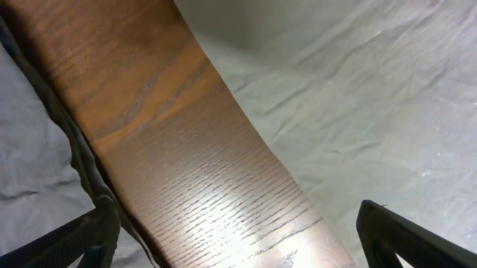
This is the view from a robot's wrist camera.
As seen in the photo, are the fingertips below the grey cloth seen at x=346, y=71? yes
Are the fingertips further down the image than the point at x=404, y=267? no
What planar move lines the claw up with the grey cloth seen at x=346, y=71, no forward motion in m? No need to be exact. right by 0.09m; up by 0.04m
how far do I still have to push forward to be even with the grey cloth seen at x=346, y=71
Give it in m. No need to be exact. approximately 0.12m
